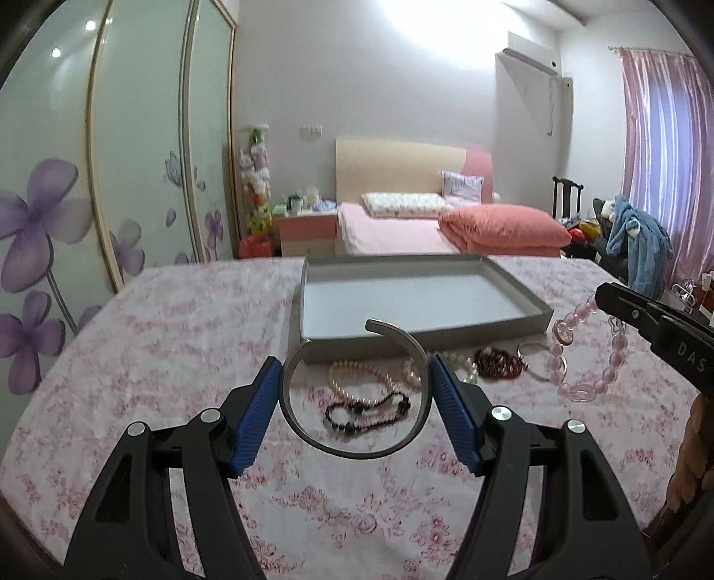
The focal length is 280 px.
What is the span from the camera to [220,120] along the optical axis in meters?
1.623

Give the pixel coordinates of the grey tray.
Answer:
(419, 338)

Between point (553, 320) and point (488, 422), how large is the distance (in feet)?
1.250

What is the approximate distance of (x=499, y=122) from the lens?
2082mm

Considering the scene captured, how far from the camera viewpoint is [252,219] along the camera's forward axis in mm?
2077

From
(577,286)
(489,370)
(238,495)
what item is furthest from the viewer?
(577,286)

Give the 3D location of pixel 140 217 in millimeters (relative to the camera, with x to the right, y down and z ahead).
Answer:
(-915, -307, 873)

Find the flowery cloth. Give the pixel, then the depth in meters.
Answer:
(156, 357), 0.261 meters

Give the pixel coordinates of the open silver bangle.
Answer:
(357, 449)

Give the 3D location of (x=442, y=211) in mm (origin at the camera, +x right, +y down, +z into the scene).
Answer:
(646, -584, 1935)

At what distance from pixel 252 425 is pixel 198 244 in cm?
169.2

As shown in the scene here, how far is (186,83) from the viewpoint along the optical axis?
976 mm

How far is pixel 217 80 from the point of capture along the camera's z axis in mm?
1392

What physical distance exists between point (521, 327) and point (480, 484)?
20.9 centimetres

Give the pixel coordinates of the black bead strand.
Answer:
[366, 412]

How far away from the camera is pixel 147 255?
95.4 centimetres

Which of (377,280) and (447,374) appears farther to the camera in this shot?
(377,280)

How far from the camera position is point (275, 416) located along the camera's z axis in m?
0.214

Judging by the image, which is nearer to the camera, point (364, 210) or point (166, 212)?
point (166, 212)

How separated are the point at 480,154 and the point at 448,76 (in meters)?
0.814

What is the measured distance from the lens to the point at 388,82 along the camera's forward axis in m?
1.853
